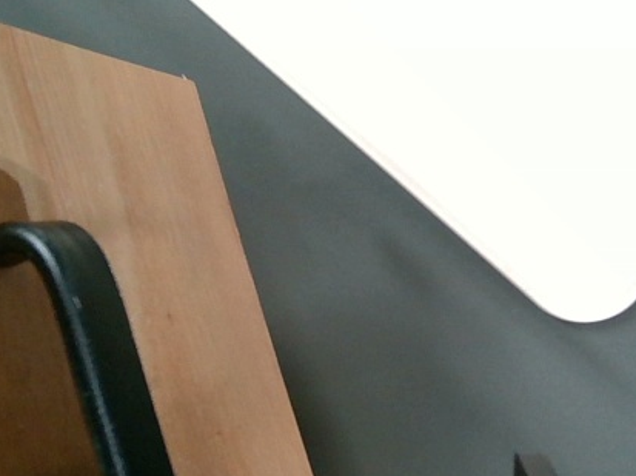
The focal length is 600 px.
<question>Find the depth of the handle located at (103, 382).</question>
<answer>Roughly 4.4 in.</answer>
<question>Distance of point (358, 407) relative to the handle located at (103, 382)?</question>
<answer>~12.2 in</answer>
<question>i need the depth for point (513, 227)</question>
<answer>Close to 13.3 in.</answer>
